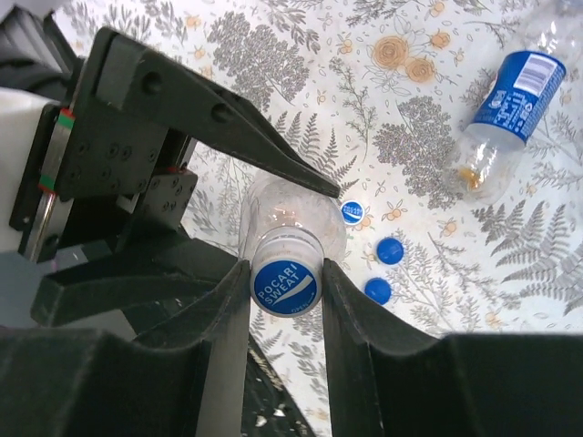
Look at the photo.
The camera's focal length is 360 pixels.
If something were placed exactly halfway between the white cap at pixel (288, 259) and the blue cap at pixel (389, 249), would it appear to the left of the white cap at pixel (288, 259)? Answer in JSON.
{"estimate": "no"}
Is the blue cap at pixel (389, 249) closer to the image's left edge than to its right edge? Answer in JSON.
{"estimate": "no"}
